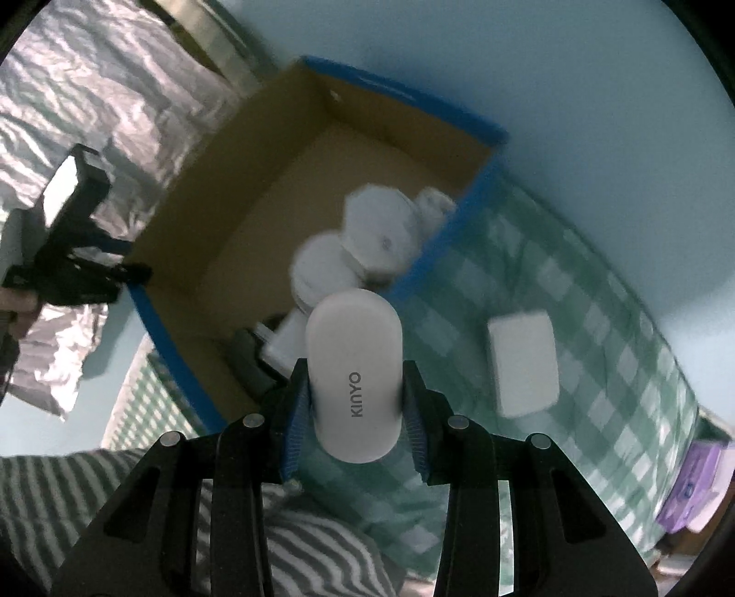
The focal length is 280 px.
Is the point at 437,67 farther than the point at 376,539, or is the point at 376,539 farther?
the point at 376,539

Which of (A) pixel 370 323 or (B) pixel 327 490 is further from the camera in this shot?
(B) pixel 327 490

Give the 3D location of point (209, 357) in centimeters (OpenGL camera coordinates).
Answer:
(-14.4, -5.7, -24.5)

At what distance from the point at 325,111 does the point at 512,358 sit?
1.111 ft

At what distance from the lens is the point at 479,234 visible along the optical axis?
0.834 ft

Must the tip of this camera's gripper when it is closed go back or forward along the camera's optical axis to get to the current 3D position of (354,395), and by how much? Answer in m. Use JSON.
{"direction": "back", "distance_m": 0.025}

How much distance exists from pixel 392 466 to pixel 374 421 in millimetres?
177

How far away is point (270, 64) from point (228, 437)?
1.875 feet

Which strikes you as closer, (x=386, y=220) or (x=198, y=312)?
(x=386, y=220)

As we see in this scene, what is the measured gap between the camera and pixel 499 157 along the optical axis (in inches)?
6.19

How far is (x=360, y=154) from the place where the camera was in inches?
11.70

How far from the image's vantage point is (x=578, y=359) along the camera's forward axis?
0.697ft

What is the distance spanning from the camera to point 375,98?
0.217 m

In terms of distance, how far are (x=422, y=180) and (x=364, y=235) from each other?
0.141 m

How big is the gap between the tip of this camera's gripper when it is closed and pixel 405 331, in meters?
0.137

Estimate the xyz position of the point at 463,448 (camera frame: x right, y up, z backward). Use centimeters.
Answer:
(2.8, -4.0, -6.4)

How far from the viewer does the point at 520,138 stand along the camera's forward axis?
0.197m

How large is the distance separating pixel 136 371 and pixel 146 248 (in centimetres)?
81.6

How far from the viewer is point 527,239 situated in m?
0.241

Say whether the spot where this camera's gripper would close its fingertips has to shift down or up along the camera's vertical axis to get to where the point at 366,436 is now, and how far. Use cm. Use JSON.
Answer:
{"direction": "down", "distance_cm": 2.1}

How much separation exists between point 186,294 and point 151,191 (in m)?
0.287

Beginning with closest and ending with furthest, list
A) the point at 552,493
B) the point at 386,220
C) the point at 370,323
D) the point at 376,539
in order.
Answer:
the point at 552,493 < the point at 370,323 < the point at 386,220 < the point at 376,539

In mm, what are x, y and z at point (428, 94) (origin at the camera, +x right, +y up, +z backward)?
(55, 155, -169)

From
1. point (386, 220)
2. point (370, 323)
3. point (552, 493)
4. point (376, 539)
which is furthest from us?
point (376, 539)

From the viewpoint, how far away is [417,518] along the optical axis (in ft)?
0.729

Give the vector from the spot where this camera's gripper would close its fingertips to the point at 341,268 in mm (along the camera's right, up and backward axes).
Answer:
(-12, 58, -73)

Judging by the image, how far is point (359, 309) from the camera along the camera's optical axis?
0.096 meters
